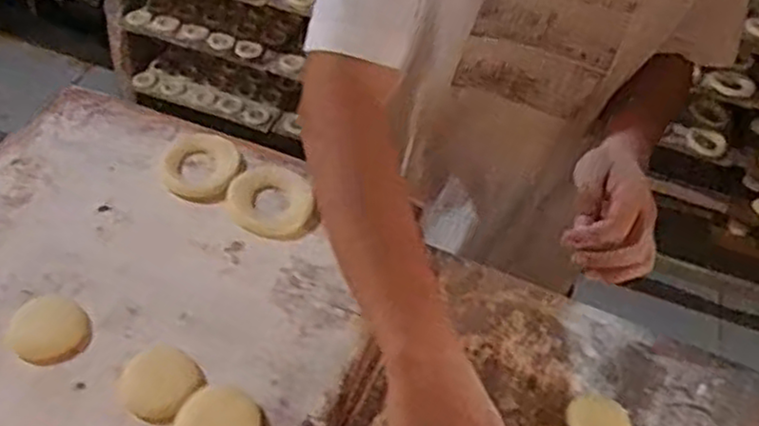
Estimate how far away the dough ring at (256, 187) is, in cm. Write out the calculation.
Opposite edges: (224, 202), (314, 202)
Real size ≈ 8.9 cm
Size in pixels = 314 - 224 = 90 px
Focal length ≈ 730 px
Distance = focal length × real size / size in pixels = 730 × 8.9 / 90 = 72.2 cm
